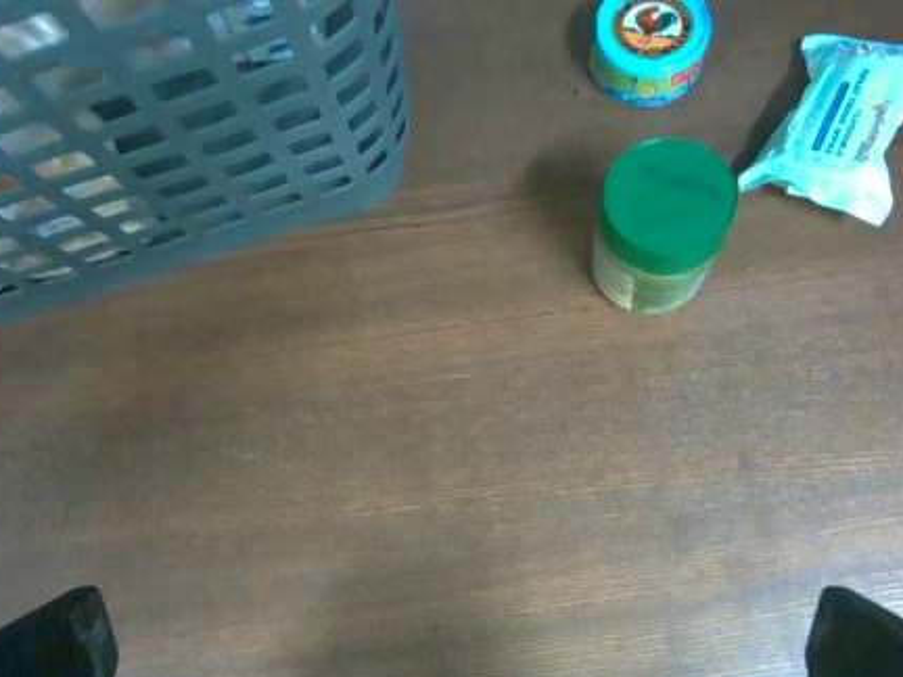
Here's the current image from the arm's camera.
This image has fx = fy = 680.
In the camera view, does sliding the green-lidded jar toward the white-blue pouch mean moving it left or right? right
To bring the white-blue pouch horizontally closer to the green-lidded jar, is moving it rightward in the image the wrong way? yes
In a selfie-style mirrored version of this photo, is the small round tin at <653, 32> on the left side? yes
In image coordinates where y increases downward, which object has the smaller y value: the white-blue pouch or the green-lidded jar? the white-blue pouch
